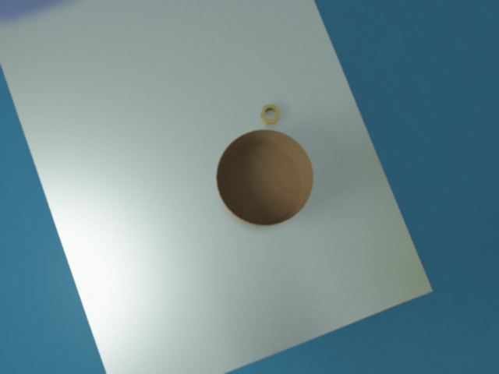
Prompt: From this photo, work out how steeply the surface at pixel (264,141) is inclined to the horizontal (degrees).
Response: around 79 degrees

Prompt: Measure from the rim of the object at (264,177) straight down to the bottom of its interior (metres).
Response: around 0.102 meters

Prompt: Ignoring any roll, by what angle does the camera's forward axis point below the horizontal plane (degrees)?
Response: around 84 degrees

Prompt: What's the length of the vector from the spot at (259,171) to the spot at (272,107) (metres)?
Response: around 0.138 meters

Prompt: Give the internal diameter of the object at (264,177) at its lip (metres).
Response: around 0.184 meters

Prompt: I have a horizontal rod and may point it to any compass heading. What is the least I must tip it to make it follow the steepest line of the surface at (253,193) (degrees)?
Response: around 0 degrees

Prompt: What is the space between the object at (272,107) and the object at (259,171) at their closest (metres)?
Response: around 0.039 meters

